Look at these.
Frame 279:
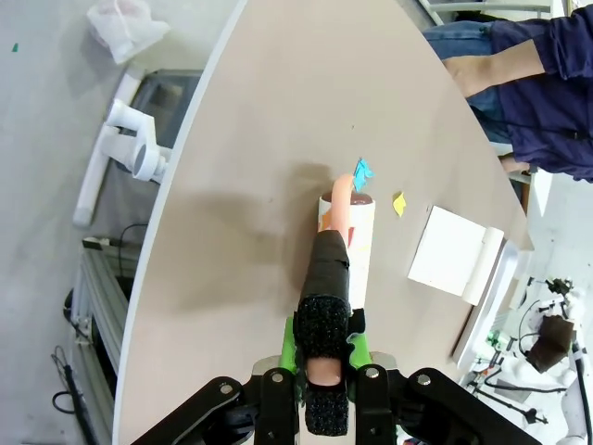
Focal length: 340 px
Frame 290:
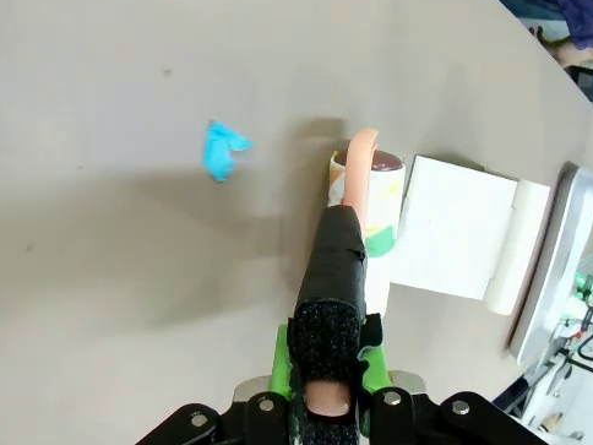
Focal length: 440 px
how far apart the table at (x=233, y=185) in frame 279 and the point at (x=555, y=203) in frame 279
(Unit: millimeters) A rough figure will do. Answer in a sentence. The point at (x=555, y=203) in frame 279 lies at a distance from the table at (x=233, y=185) in frame 279 of about 4167 mm.
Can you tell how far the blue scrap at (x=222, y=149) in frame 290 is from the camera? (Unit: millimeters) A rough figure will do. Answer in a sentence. The estimated depth of the blue scrap at (x=222, y=149) in frame 290 from the camera is 216 mm.
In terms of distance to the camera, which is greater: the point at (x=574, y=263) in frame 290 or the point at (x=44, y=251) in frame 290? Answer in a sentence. Comparing the point at (x=574, y=263) in frame 290 with the point at (x=44, y=251) in frame 290, the object at greater depth is the point at (x=574, y=263) in frame 290.
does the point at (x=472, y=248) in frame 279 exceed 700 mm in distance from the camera No.
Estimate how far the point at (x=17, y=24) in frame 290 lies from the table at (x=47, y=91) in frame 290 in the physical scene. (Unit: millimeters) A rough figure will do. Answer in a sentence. In the real scene, the table at (x=47, y=91) in frame 290 and the point at (x=17, y=24) in frame 290 are separated by 30 mm, point to point.
